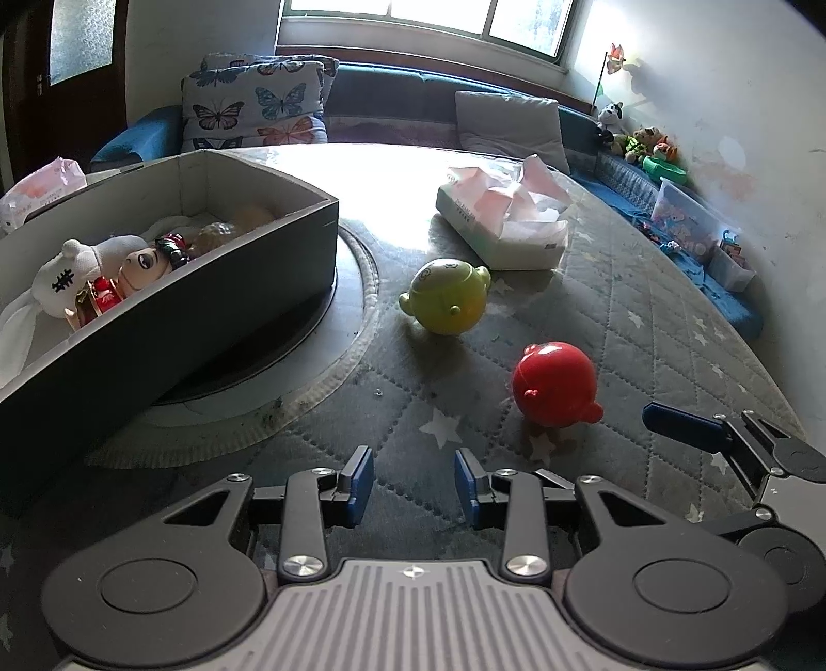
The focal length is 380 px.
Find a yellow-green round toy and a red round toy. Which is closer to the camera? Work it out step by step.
Yellow-green round toy: at (446, 297), depth ≈ 22.2 cm
Red round toy: at (558, 385), depth ≈ 19.0 cm
Compare the depths: 19.0 < 22.2
Answer: red round toy
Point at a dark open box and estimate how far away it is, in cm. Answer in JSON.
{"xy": [206, 309], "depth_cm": 18.1}
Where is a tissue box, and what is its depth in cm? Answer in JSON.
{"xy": [503, 227], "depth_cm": 29.5}
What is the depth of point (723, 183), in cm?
133.6
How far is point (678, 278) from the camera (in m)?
0.436
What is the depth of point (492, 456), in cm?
20.2
